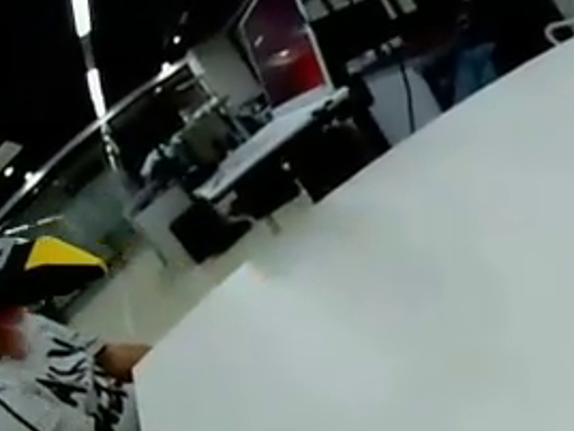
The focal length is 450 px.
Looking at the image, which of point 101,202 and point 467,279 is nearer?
point 467,279

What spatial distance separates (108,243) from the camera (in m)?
4.707

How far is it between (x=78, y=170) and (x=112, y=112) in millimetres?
691

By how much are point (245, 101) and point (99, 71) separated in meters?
1.650

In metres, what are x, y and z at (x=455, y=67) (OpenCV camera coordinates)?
(0.681, -0.674, 1.815)

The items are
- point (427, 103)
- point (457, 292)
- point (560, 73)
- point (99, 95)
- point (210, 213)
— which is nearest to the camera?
point (457, 292)

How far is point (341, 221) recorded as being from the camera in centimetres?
51.8

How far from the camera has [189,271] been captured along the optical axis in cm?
341.7

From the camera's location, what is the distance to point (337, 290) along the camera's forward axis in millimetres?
384

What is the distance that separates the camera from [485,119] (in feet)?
1.867

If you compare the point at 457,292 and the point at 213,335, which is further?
the point at 213,335

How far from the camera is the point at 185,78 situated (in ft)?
15.813

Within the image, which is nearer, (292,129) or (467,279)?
(467,279)

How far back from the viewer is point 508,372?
0.199 meters

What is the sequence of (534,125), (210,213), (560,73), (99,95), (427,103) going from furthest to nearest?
(99,95), (210,213), (427,103), (560,73), (534,125)

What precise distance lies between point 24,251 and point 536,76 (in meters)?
0.721

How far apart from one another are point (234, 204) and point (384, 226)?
2.994 metres

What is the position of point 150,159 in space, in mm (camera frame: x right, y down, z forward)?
(-1098, -481, 3541)

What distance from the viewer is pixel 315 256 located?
18.72 inches

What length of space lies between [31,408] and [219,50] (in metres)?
4.810

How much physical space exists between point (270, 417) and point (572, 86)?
1.815 ft

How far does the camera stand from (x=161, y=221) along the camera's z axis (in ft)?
11.315

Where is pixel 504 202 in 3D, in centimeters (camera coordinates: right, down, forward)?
(17.7, -1.6, 34.7)
